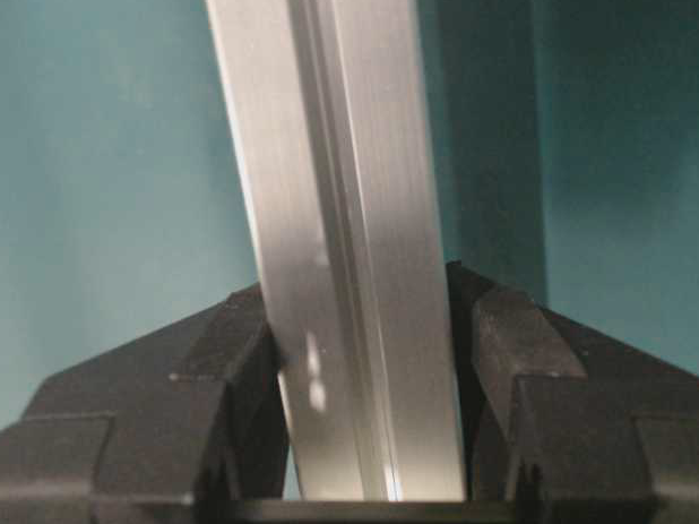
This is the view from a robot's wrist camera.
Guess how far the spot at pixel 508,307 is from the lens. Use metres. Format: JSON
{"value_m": 0.117}

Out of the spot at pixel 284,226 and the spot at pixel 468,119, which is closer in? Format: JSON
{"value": "spot at pixel 284,226"}

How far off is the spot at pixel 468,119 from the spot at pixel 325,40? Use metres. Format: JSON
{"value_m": 0.076}

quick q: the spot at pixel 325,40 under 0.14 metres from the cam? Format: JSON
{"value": true}

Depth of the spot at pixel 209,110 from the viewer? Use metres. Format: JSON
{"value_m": 0.176}

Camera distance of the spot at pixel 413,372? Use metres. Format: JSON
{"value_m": 0.119}

